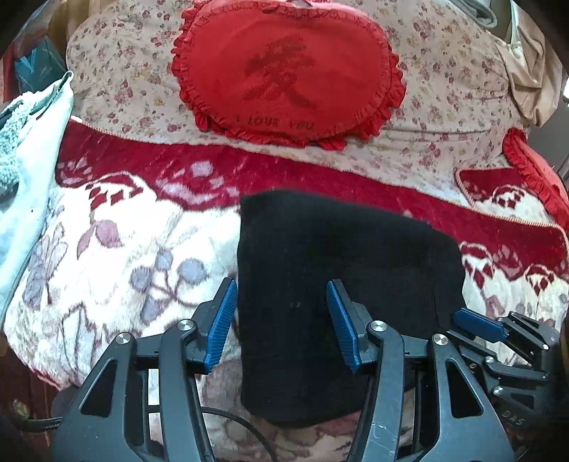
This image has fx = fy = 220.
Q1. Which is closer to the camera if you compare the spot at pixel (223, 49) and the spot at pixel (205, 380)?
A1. spot at pixel (205, 380)

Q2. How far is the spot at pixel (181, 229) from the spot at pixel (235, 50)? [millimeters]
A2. 284

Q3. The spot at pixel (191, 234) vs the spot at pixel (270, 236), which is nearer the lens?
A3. spot at pixel (270, 236)

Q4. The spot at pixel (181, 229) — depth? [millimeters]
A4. 198

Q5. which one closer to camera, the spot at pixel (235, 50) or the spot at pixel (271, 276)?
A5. spot at pixel (271, 276)

